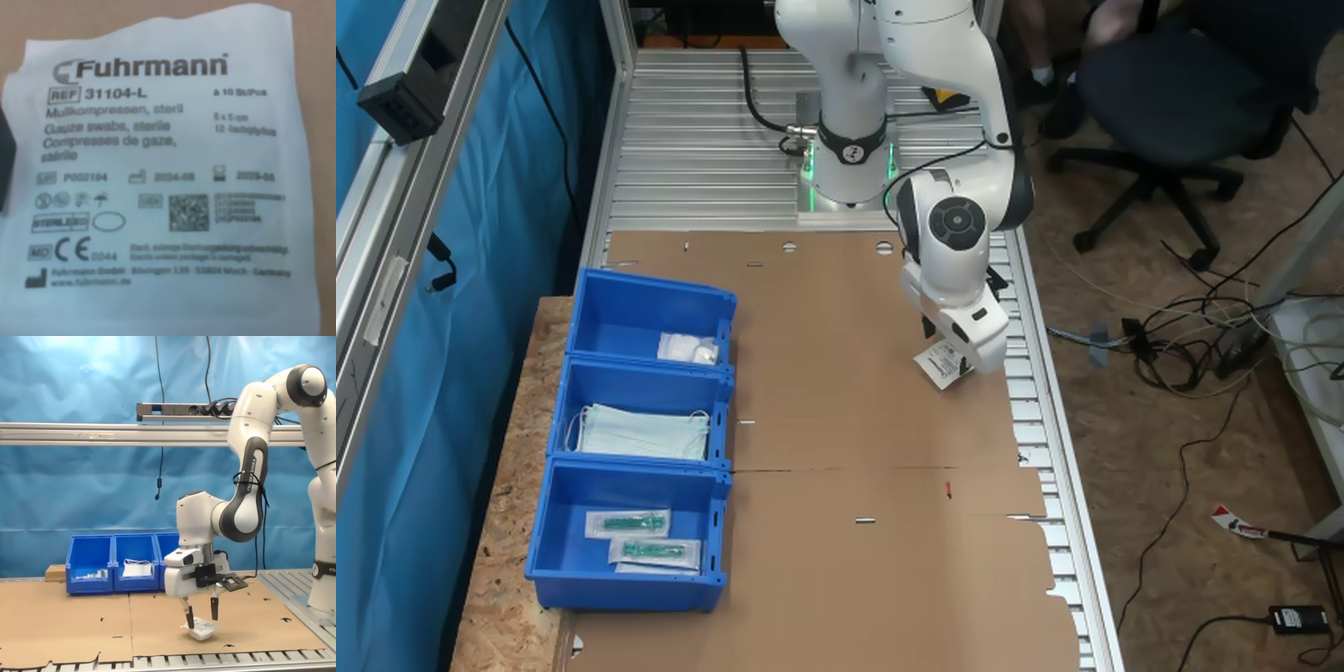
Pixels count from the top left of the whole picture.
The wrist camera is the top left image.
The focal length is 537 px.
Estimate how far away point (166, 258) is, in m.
0.111
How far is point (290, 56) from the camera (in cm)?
13.6
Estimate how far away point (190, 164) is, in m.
0.119
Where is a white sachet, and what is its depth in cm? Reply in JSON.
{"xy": [147, 187], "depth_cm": 11.7}
